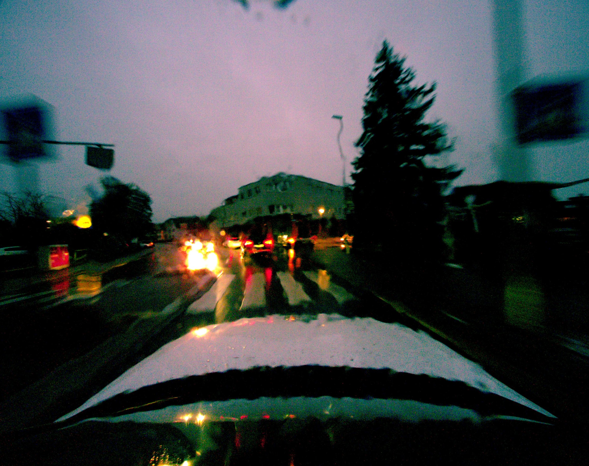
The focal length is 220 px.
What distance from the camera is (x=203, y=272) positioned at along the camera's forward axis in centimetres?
863

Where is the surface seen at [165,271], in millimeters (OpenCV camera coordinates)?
(-5258, 1564, 8707)

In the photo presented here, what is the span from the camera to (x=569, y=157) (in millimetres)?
2995

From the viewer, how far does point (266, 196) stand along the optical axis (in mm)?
34830

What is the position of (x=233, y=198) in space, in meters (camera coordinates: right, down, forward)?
(-14.40, -7.17, 48.54)

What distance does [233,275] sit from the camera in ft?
27.0

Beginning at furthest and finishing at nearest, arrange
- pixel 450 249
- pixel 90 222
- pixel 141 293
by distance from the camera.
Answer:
pixel 90 222
pixel 450 249
pixel 141 293

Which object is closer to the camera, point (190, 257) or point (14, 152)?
point (14, 152)

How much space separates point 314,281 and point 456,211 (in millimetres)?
31281

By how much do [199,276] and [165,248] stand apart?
6.06 ft

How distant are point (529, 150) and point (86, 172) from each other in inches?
257

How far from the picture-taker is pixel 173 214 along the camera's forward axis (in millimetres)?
8898

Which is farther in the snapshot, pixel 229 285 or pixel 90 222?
pixel 90 222

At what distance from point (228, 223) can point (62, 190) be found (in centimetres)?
4623

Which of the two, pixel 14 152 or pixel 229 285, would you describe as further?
pixel 229 285

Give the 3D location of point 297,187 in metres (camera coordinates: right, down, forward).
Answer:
(-0.15, -6.97, 35.22)

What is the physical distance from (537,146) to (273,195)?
32471mm

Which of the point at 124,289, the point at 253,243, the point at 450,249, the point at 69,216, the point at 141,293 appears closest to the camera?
the point at 69,216

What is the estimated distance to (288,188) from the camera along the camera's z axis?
113 ft

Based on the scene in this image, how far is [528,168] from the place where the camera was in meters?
3.15

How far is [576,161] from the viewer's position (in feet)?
9.78

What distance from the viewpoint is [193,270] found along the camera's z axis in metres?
8.87

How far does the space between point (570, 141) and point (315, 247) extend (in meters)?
32.6
